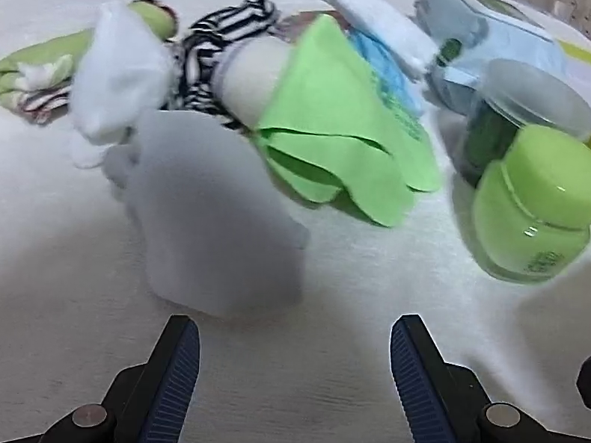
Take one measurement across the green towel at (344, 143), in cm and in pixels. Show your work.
Actual size ≈ 8.6 cm
Edge pixels: (284, 71), (405, 216)
Apparent size = √((405 − 284)² + (216 − 71)²) = 189 px
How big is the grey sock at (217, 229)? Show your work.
Actual size ≈ 7.4 cm
Edge pixels: (171, 111), (250, 314)
Apparent size = √((250 − 171)² + (314 − 111)²) = 218 px
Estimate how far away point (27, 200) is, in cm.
18.1
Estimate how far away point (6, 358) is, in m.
0.132
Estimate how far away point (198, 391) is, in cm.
14.1
